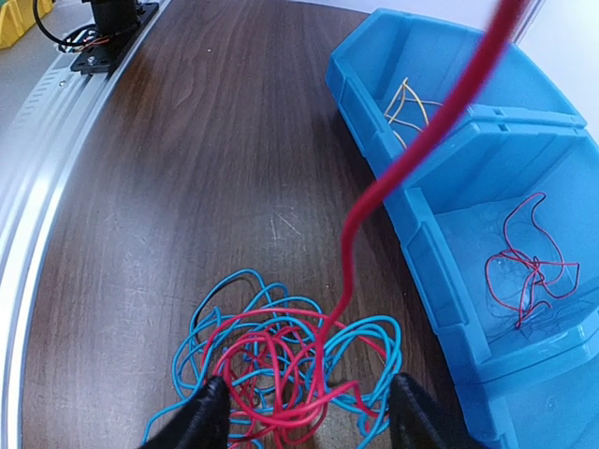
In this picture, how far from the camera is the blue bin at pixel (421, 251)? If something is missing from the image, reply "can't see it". That's 20.8 cm.
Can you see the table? yes
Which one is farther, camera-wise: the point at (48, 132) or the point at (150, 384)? the point at (48, 132)
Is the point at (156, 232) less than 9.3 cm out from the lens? no
